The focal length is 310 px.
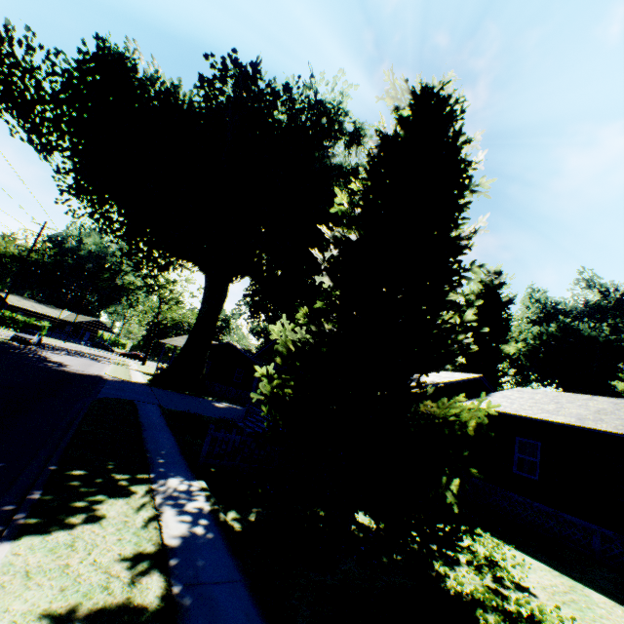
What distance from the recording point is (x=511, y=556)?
903 cm

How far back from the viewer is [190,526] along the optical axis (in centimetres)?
587

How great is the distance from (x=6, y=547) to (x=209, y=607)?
9.13 ft

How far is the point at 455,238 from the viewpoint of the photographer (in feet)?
26.3

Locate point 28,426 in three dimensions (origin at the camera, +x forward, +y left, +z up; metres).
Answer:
(9.16, 8.32, -3.36)

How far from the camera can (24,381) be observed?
594 inches

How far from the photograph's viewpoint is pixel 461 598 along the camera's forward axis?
6.08 metres

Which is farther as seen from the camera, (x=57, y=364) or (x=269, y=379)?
(x=57, y=364)

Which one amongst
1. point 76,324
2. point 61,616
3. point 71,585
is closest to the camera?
point 61,616

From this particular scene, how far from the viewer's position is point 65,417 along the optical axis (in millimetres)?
11078

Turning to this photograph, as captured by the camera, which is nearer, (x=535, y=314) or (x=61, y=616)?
(x=61, y=616)

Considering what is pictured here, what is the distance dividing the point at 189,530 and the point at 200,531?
0.64ft

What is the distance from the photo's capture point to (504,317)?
3794 cm

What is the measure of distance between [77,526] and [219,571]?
7.82ft

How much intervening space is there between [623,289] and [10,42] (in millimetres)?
81112

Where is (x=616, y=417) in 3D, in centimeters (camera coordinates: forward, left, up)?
(1284, -1254, -435)

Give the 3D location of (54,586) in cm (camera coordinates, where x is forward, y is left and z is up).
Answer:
(369, 305, -324)

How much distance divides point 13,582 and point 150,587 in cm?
150

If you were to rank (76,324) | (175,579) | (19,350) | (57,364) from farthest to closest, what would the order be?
(76,324), (19,350), (57,364), (175,579)

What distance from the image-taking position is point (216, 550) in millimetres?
5316

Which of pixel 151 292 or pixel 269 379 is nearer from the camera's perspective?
pixel 269 379

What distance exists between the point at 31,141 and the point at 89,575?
3039cm

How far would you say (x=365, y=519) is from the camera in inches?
356
